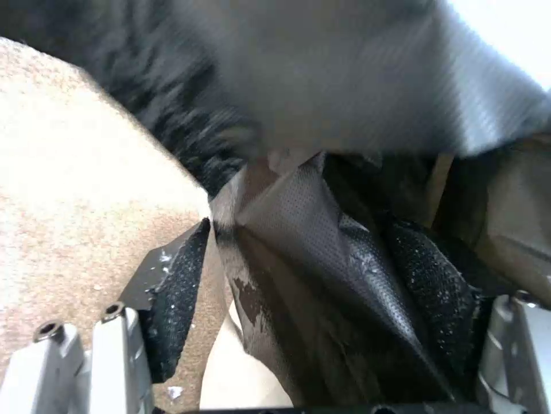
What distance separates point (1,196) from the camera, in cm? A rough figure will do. 28
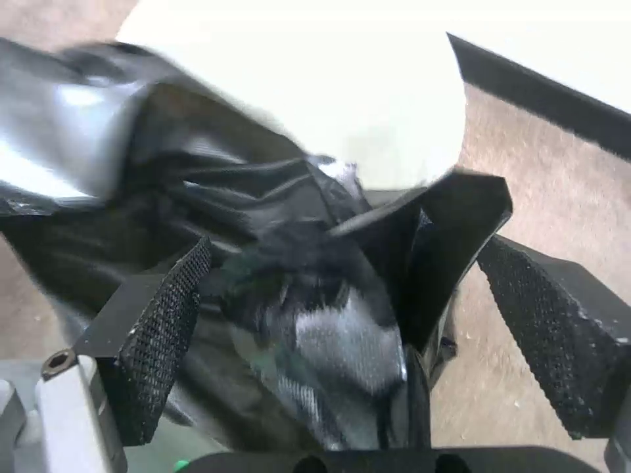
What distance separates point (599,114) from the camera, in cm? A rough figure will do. 54
